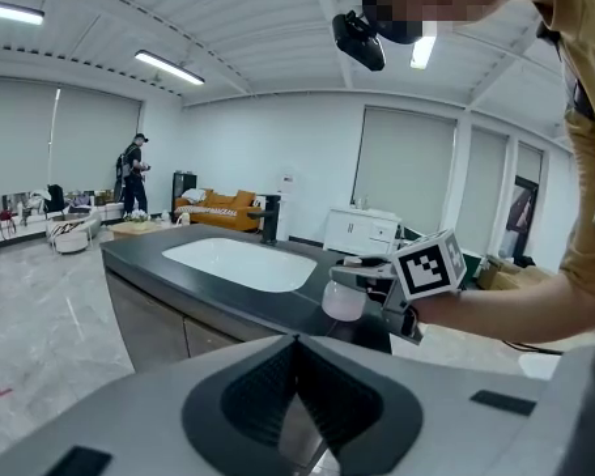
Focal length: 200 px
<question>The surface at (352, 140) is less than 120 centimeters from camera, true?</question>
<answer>No.</answer>
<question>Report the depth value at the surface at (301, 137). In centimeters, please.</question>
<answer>323.4 centimeters.</answer>
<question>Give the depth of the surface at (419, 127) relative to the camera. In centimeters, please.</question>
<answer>271.0 centimeters.</answer>
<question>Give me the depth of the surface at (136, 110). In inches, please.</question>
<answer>114.5 inches.</answer>
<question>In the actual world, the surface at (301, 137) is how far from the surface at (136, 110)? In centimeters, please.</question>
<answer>343.8 centimeters.</answer>
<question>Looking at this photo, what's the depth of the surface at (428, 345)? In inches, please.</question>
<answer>48.7 inches.</answer>
